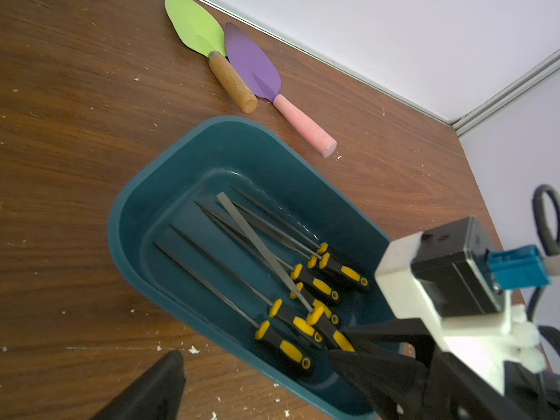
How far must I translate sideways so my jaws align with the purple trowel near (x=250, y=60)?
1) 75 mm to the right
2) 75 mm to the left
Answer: 2
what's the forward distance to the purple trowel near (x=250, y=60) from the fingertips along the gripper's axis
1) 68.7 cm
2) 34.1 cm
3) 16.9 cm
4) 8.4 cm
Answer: 2
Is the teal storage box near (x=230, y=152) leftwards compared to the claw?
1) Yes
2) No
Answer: 1
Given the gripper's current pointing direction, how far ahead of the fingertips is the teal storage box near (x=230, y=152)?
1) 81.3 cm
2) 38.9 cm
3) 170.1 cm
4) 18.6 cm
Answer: 4
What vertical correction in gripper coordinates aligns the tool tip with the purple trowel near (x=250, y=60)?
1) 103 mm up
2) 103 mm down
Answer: 1
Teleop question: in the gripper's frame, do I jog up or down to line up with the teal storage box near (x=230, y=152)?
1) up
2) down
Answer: 1
